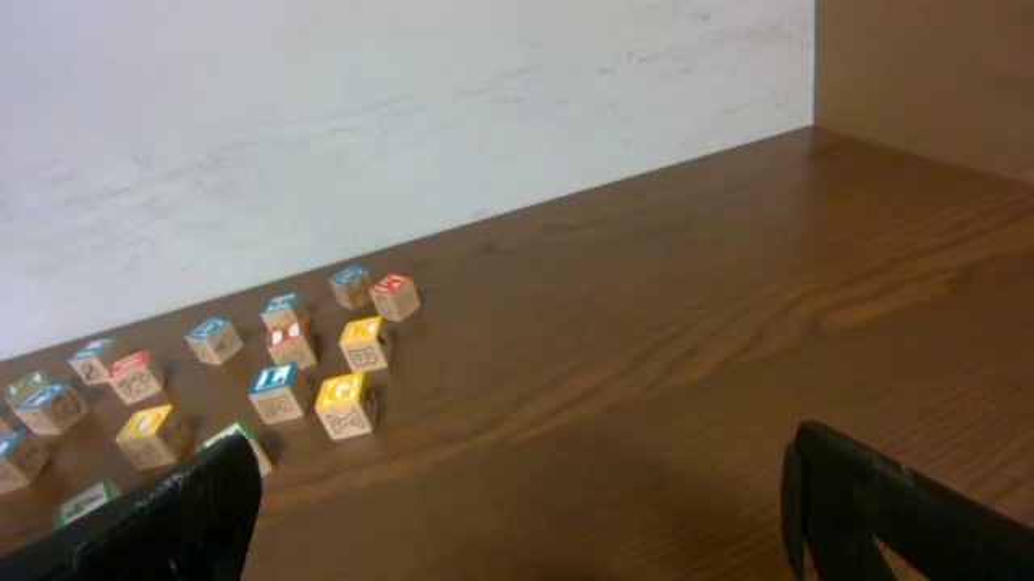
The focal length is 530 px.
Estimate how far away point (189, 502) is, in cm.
7.4
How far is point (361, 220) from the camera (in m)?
0.596
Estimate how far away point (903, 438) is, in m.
0.272
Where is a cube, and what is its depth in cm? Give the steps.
Position in the image: (278, 392)
Edge pixels: (267, 367), (292, 418)
Size in pixels = √((292 − 267)² + (418 − 367)²) = 57 px
Physical size ≈ 4.2 cm
Distance from the camera = focal length × physical size / size in pixels = 530 × 4.2 / 57 = 39.1 cm
